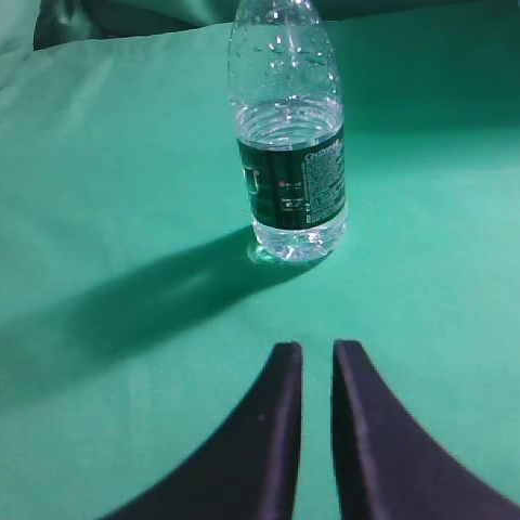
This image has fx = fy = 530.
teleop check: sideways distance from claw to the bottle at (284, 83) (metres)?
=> 0.016 metres to the left
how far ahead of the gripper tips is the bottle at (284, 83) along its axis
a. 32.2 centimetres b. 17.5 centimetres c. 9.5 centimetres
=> b
